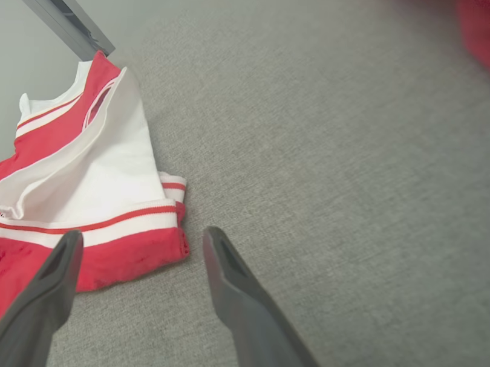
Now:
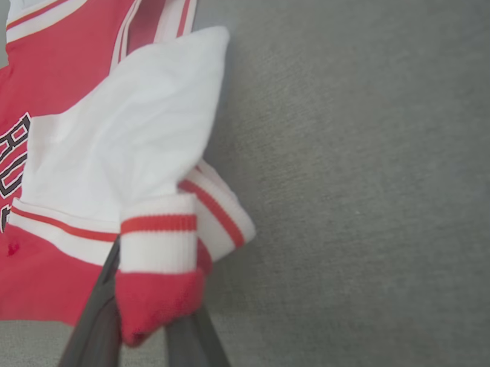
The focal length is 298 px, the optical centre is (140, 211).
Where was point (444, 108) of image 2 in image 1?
[330, 257]
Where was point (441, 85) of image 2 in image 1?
[324, 237]
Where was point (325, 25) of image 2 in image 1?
[231, 189]
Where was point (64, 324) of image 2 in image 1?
out of view
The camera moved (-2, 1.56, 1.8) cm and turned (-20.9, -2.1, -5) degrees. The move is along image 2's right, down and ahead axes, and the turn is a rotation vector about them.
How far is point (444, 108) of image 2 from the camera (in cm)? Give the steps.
Match in image 1: (330, 257)
Lens distortion: too large to triangulate
Depth by eye ≈ 8.7 cm
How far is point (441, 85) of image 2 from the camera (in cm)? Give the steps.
Match in image 1: (324, 237)
Lens distortion: too large to triangulate
Depth by eye ≈ 8.9 cm
